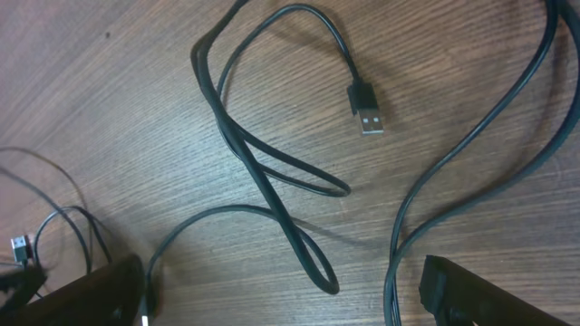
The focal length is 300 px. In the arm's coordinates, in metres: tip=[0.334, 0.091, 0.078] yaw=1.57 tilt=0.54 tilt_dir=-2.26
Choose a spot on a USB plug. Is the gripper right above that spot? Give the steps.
USB plug: pixel (361, 91)
Where the gripper would land: (350, 207)
Error right in the picture ≈ 0.006 m
Error up in the picture ≈ 0.067 m
Picture right, in the arm's axes = (cos(yaw), sin(yaw)) = (cos(1.57), sin(1.57)) = (0.001, 1.000)
Picture up, in the arm's axes = (-sin(yaw), cos(yaw)) = (-1.000, 0.001)
Move = error right * picture right + error up * picture up = 0.006 * (0.001, 1.000) + 0.067 * (-1.000, 0.001) = (-0.067, 0.006) m
New position = tip + move = (0.334, 0.091) + (-0.067, 0.006) = (0.267, 0.097) m
Distance to move = sqrt((-0.067)^2 + 0.006^2) = 0.067 m
Lined up (within 0.02 m)? 0.067 >= 0.02, so no
